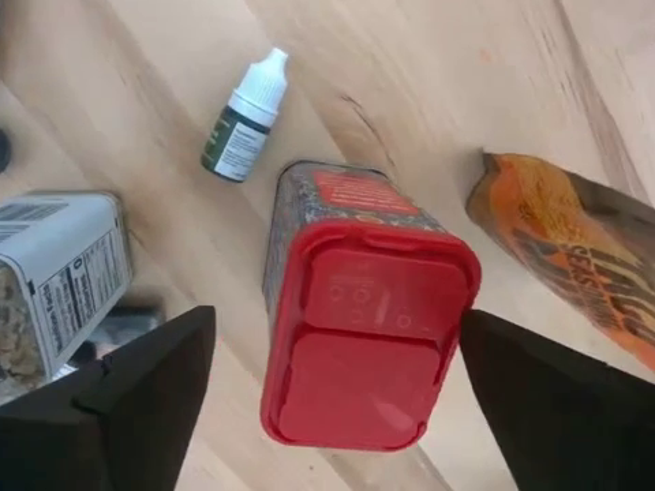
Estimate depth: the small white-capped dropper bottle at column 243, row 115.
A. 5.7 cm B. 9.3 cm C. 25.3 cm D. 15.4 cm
D
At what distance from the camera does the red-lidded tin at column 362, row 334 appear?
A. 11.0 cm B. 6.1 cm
A
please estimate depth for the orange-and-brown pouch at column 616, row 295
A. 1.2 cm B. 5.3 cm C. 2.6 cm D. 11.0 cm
D
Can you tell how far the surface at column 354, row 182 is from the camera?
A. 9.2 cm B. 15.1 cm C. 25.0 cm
B
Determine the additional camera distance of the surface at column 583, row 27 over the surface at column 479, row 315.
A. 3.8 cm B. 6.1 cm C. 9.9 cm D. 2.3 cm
B
